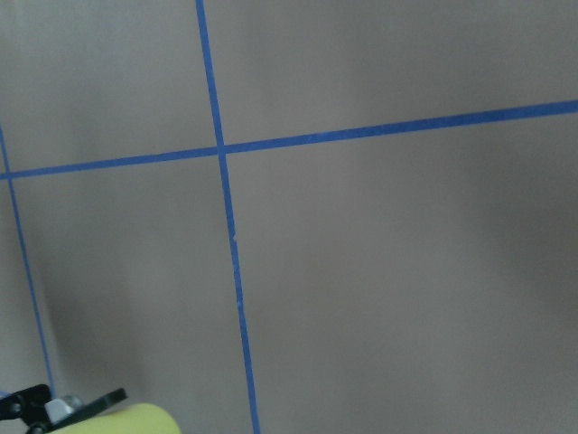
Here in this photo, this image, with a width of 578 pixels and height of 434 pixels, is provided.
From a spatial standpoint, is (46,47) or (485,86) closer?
(485,86)

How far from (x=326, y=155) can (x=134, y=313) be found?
359 mm

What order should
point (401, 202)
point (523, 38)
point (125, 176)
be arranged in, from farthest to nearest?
point (125, 176) → point (401, 202) → point (523, 38)

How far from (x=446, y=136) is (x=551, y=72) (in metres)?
0.091

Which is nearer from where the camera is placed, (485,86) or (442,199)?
(485,86)

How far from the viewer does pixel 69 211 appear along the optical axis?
60.1cm

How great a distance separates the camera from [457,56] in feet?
1.177

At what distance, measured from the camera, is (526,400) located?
15.11 inches

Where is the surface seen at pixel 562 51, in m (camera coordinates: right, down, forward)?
(0.215, -0.130, 0.327)

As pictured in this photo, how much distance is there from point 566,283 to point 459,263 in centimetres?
8.6

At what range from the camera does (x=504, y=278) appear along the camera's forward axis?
14.68 inches

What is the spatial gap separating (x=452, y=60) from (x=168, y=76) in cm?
31.2

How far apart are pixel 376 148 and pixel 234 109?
6.45 inches

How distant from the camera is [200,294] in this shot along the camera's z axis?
0.526 metres

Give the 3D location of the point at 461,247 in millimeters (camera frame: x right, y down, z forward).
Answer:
(158, 29, 384)

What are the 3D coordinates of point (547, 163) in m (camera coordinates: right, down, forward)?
(0.214, -0.043, 0.344)

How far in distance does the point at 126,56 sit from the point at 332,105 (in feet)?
0.900

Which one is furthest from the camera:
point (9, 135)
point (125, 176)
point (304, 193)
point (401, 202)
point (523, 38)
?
point (9, 135)

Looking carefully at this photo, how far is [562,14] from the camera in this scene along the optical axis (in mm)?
323

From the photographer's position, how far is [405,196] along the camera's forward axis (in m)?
0.398

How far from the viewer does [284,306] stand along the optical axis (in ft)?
1.558

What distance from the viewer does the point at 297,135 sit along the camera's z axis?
433 mm

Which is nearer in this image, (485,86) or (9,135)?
(485,86)
